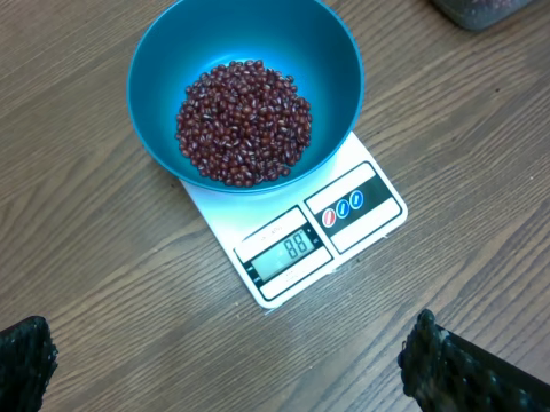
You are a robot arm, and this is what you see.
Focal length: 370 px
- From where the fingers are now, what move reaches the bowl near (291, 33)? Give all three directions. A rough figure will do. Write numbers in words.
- Right by five centimetres / up by seven centimetres / forward by twenty-seven centimetres.
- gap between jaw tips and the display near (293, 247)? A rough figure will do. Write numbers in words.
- Twenty-three centimetres.
